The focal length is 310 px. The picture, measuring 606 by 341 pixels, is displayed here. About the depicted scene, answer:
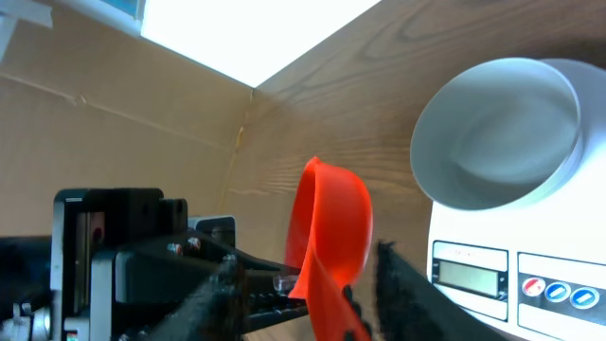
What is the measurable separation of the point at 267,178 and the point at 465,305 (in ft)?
1.66

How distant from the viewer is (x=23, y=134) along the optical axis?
2.288 feet

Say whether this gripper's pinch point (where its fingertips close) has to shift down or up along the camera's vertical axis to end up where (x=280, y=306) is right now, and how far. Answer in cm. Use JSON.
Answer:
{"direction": "down", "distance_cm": 2.5}

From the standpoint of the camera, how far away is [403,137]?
40.0cm

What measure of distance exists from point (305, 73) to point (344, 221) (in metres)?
0.62

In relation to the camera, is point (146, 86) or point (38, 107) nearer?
point (38, 107)

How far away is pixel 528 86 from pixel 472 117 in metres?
0.05

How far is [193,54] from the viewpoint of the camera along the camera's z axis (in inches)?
35.06

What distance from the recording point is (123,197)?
5.61 inches

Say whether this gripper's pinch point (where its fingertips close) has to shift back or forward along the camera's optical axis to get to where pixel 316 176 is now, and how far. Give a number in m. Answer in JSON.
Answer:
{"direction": "forward", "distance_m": 0.052}

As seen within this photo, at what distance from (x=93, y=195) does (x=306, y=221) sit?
0.343 feet

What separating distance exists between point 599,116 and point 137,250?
0.946ft

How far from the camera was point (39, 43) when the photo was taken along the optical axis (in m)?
0.72

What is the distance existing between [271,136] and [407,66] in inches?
16.08

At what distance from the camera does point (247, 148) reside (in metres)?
0.88

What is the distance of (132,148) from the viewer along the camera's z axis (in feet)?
2.66

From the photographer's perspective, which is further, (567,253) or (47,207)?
(47,207)

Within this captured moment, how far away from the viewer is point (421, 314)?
6.2cm

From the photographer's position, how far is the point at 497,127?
26.0cm

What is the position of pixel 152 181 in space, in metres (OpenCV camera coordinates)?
(-0.399, 0.034, 0.831)

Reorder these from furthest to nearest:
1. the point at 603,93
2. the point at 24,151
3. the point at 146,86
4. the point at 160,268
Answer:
1. the point at 146,86
2. the point at 24,151
3. the point at 603,93
4. the point at 160,268

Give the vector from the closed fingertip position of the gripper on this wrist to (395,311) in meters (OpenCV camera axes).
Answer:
(0.025, 0.002, -0.016)

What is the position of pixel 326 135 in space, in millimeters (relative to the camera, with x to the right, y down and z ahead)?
(47, -60, 557)

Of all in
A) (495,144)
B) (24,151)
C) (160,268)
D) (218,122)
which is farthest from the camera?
(218,122)

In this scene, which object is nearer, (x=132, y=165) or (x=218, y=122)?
(x=132, y=165)

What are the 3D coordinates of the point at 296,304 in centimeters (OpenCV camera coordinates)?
(-0.1, 6.0, 13.5)

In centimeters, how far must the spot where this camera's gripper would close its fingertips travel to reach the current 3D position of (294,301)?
4.7
